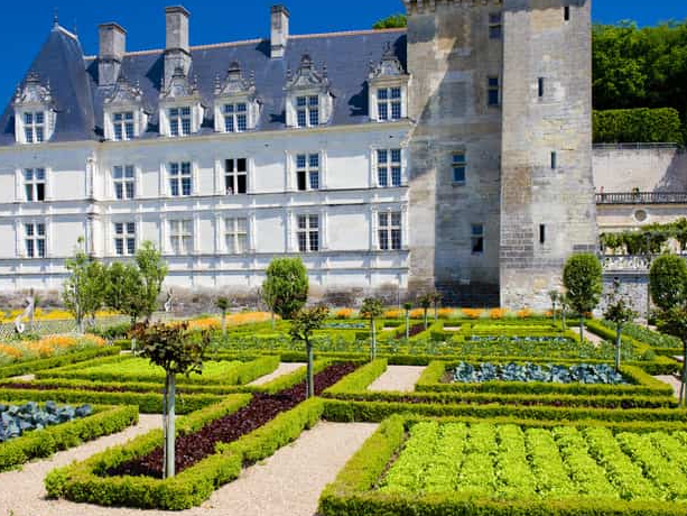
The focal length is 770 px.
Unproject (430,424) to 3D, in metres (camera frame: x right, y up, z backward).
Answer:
(1.30, -2.52, -12.04)

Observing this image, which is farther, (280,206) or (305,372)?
(280,206)

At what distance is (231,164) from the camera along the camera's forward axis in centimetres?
3782

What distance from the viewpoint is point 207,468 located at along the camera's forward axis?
8845 mm

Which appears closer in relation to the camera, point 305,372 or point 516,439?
point 516,439

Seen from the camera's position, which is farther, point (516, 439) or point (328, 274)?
point (328, 274)

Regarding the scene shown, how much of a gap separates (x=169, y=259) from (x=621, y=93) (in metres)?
32.4

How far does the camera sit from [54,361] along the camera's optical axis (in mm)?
18933

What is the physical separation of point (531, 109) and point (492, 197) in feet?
14.2

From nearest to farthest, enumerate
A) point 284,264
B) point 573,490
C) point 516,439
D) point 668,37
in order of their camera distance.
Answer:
point 573,490 → point 516,439 → point 284,264 → point 668,37

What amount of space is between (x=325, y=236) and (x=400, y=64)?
876 cm

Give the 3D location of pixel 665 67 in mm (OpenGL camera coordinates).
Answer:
(21026, 12556, -53038)

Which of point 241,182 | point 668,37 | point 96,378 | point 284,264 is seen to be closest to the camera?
point 96,378

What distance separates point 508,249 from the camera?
34.3 metres

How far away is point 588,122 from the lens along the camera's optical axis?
1344 inches

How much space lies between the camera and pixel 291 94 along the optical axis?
36.7 meters

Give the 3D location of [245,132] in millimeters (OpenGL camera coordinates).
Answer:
(-4719, 6047, -36914)

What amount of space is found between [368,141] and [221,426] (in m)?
26.0

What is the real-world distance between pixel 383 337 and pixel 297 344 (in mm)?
3623

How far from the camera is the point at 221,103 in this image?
37.3 metres

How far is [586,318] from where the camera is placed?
31500 millimetres

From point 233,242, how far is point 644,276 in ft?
60.4

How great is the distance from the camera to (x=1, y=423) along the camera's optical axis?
36.5 ft
